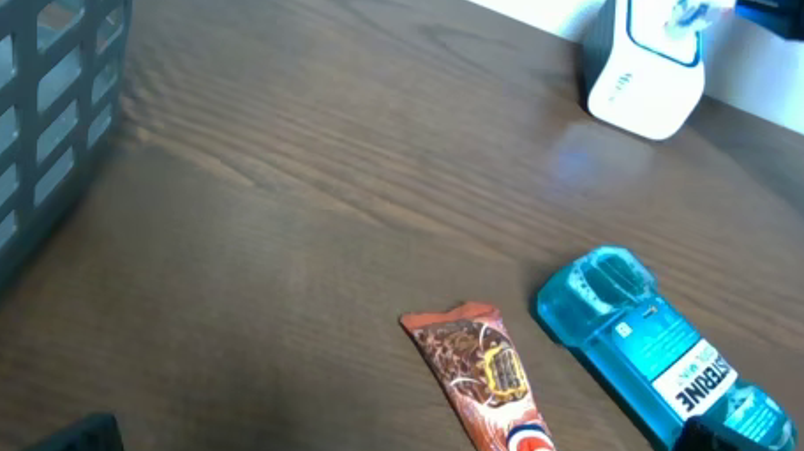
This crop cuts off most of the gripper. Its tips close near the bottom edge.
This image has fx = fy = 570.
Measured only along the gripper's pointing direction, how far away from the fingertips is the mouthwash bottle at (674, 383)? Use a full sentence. In the gripper's forward direction, the gap from the tips to the mouthwash bottle at (674, 383) measures 14.8 centimeters.
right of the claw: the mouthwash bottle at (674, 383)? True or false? true
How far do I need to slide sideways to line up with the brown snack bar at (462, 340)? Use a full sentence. I need to move sideways to line up with the brown snack bar at (462, 340), and the move is 3.3 centimeters to the right.
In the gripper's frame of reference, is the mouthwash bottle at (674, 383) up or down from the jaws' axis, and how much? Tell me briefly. You'd move 10.8 centimeters down.
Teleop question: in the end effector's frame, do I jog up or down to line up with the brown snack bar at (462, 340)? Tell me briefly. The gripper should go down.
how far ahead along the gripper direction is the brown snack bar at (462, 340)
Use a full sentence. Counting only the direction the gripper points, the brown snack bar at (462, 340) is ahead of the jaw tips by 14.9 centimeters.
